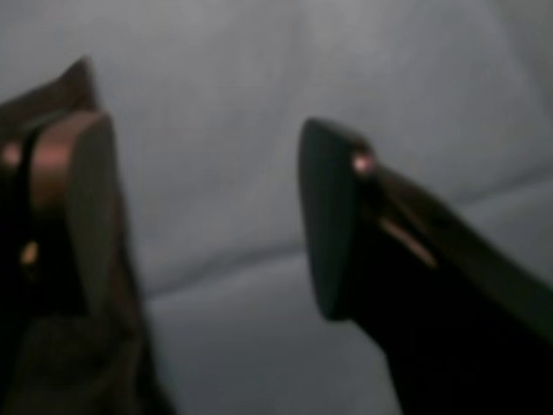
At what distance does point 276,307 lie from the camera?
0.209 meters

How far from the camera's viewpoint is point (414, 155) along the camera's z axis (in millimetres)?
216

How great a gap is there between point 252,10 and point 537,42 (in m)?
0.131

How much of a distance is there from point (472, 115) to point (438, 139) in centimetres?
1.7

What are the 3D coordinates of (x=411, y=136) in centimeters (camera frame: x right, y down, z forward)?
(5.8, -3.1, 21.8)

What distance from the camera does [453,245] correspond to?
0.075 metres

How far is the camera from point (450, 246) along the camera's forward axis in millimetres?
74

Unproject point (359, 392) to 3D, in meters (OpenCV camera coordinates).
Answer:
(0.031, 0.071, 0.198)

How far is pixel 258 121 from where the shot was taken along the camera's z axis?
0.755ft

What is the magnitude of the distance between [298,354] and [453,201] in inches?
3.51

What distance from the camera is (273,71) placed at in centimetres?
23.6

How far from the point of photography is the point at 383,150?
0.717 ft

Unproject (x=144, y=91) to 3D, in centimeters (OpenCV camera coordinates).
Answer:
(-7.0, -6.2, 24.5)

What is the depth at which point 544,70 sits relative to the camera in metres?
0.217

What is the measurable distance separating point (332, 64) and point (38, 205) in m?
0.182

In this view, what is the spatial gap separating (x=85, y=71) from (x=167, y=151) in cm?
7.6

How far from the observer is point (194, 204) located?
0.738 ft

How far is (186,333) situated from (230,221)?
0.173 ft
